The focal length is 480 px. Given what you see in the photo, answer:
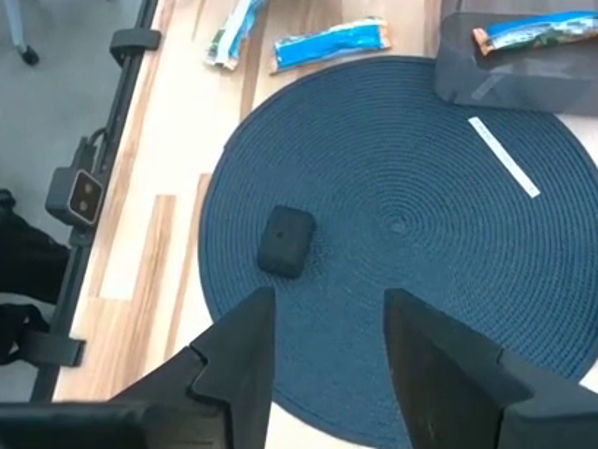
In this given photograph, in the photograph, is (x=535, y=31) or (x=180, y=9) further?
(x=180, y=9)

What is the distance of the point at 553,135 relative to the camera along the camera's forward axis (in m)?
0.461

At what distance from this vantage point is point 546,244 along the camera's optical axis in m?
0.423

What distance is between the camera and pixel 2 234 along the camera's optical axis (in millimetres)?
921

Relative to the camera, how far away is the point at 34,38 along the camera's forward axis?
1.701 meters

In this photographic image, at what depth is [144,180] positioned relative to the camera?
19.33 inches

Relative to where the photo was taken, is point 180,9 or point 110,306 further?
point 180,9

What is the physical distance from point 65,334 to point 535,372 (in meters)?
0.460

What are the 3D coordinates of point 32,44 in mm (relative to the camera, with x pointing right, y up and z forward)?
(-976, 659, 1689)

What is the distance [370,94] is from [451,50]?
91mm

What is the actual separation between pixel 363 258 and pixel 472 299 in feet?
0.329

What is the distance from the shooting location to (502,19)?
1.689ft

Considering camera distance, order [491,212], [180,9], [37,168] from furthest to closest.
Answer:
[37,168]
[180,9]
[491,212]

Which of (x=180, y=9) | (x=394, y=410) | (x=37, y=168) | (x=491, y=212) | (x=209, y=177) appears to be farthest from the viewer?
(x=37, y=168)

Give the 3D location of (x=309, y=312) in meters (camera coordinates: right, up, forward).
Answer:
(0.009, -0.078, 0.423)

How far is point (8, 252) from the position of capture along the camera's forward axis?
0.931m

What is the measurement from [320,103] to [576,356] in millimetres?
330

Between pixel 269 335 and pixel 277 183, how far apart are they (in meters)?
0.390

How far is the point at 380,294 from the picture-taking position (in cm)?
42.2

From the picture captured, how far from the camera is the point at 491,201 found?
0.443m

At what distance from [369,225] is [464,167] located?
10.9cm

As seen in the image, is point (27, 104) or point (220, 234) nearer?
point (220, 234)

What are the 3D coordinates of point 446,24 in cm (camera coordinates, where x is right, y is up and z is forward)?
(15.9, 21.6, 51.2)
